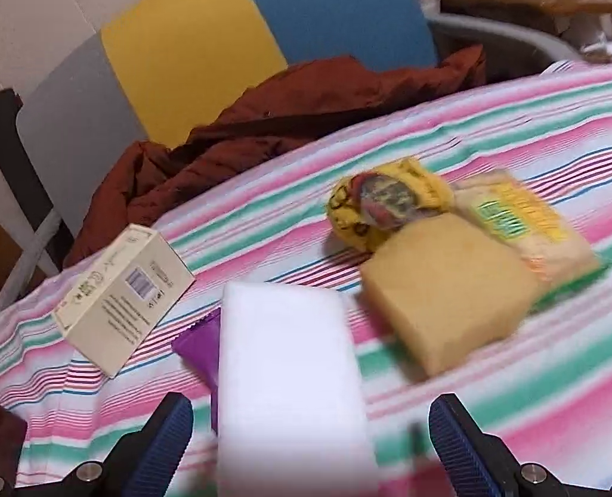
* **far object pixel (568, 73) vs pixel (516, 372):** pixel (568, 73)
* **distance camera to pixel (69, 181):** 33.8 inches
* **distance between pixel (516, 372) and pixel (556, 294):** 1.9 inches
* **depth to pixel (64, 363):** 10.1 inches
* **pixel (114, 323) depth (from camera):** 8.5 inches
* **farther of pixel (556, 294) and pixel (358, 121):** pixel (358, 121)
